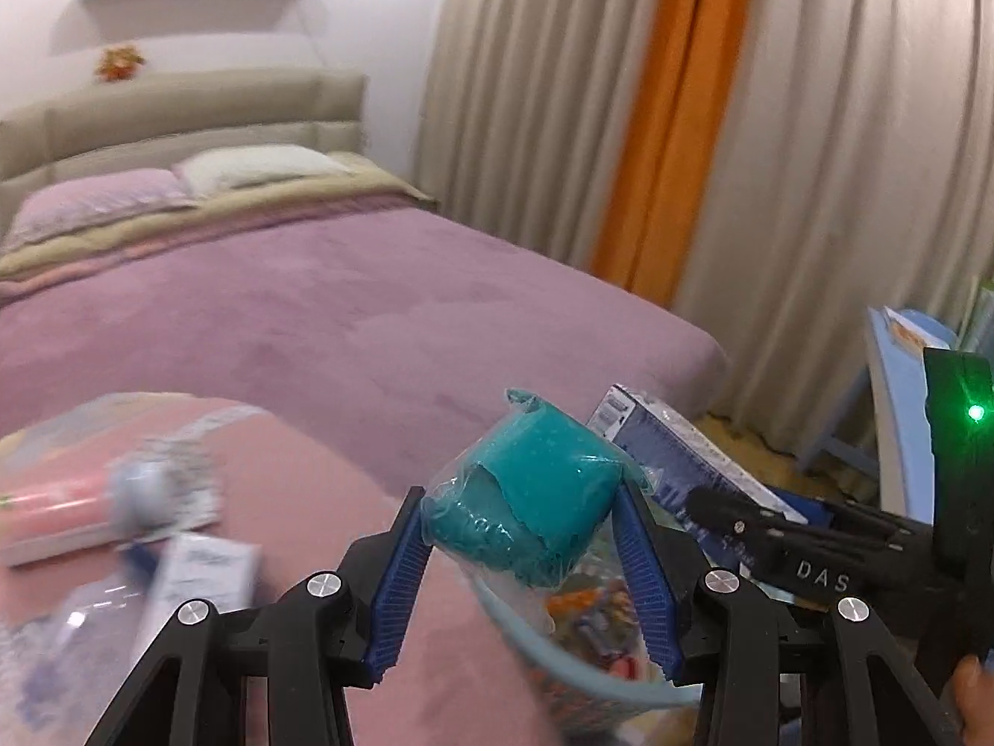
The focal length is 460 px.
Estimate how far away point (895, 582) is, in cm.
10.3
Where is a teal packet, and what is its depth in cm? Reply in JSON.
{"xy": [523, 502], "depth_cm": 11.1}
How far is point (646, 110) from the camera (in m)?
1.60
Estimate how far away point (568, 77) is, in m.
1.71
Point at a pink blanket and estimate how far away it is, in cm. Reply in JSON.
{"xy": [382, 330], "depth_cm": 87.9}
